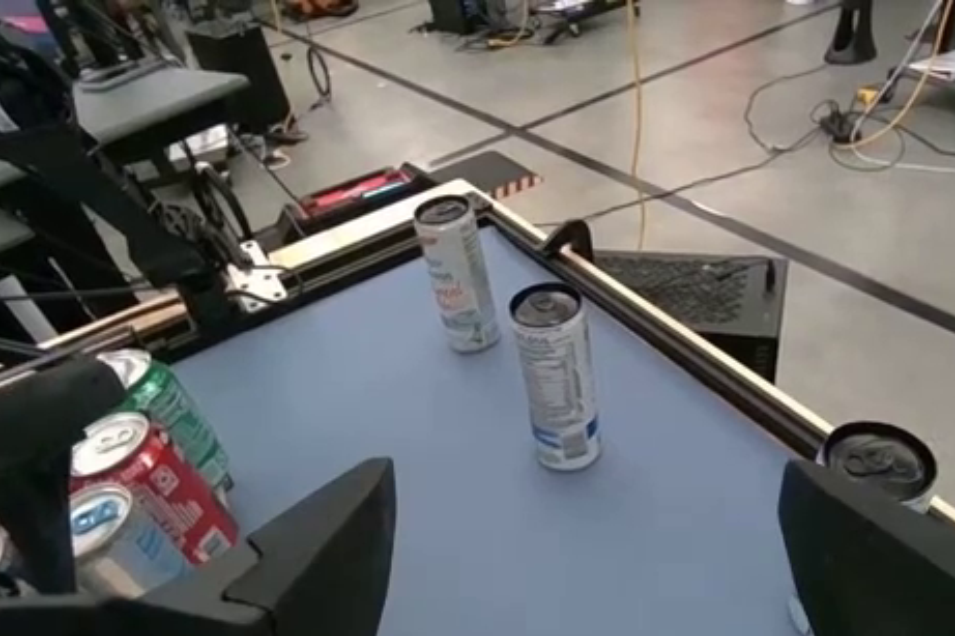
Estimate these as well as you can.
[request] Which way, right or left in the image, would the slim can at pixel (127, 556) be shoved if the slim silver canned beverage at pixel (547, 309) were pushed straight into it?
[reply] Left
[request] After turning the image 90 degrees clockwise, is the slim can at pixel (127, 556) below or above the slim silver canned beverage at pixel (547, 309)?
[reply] Above
